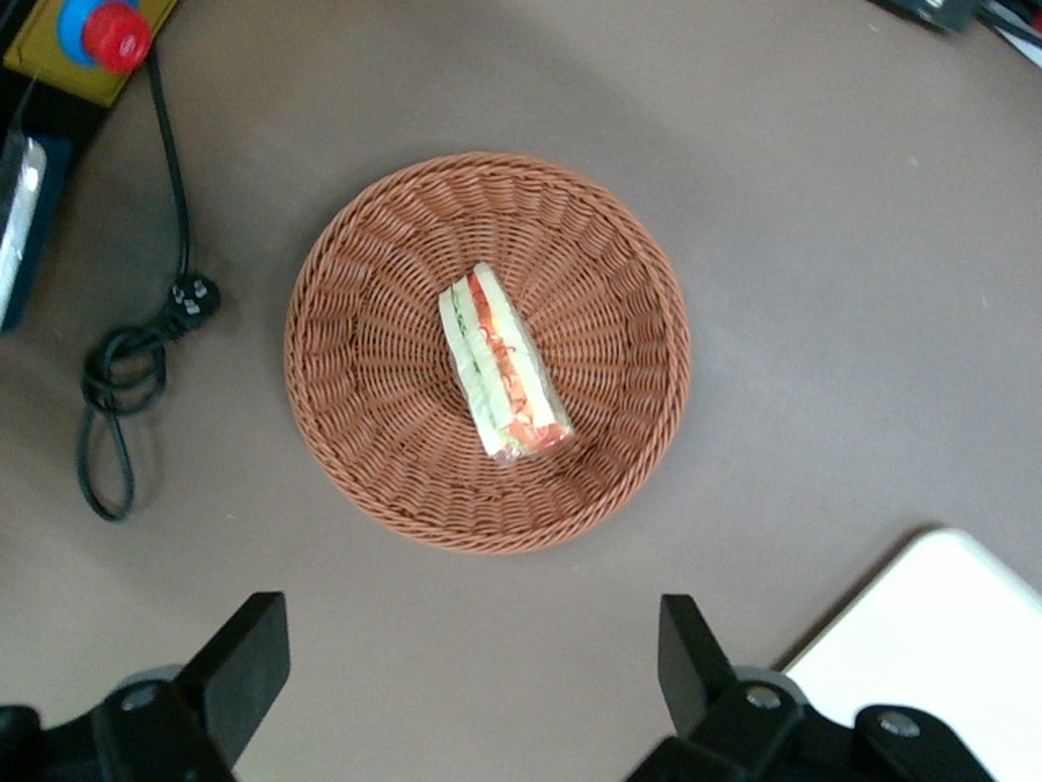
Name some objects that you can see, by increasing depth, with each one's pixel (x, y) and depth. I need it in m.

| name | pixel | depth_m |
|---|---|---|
| wrapped sandwich | [513, 404] | 0.393 |
| red emergency stop button | [116, 35] | 0.401 |
| brown wicker basket | [375, 398] | 0.504 |
| white rectangular board | [948, 631] | 0.554 |

